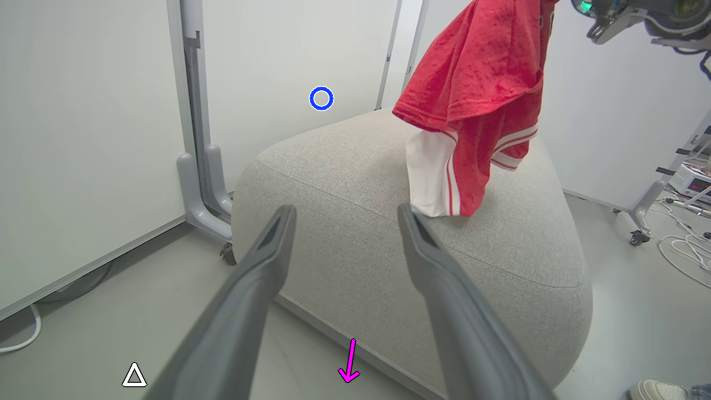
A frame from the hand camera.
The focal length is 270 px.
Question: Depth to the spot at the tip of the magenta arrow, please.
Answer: 49.3 cm

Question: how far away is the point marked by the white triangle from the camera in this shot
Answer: 43.8 cm

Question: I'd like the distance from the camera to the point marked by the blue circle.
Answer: 104.7 cm

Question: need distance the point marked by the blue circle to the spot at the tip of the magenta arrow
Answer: 90.9 cm

